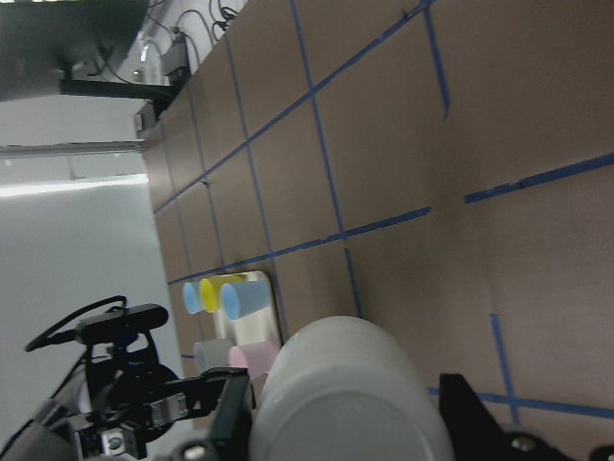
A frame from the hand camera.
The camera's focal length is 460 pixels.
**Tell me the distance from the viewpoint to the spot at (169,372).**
17.3 in

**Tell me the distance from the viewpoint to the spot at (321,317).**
32.2 in

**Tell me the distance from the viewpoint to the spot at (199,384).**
16.1 in

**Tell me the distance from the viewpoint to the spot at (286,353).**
6.2 in

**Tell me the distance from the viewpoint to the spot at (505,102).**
19.0 in

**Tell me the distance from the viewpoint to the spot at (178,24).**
54.5 in

